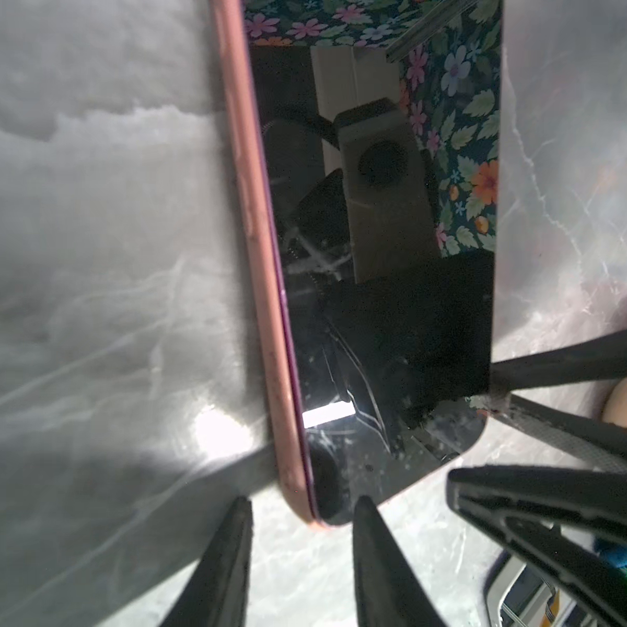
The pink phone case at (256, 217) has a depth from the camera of 0.078 m.
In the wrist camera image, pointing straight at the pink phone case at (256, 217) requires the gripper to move up.
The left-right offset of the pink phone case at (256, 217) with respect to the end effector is 0.010 m to the left.
